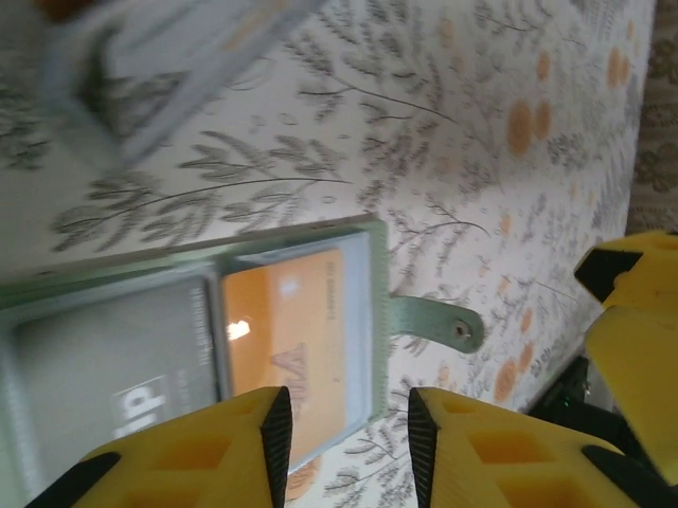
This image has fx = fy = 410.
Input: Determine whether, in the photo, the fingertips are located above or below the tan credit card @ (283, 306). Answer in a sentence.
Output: The fingertips appear below the tan credit card @ (283, 306) in the photo.
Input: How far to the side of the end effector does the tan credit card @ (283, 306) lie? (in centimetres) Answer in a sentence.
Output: The horizontal offset in the image from the tool tip to the tan credit card is 2.4 cm left.
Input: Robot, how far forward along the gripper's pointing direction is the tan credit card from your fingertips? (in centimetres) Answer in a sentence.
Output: The forward offset of the tan credit card from the gripper's fingertips along the approach axis is 6.0 cm.
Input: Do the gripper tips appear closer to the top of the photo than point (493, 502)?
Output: Yes.
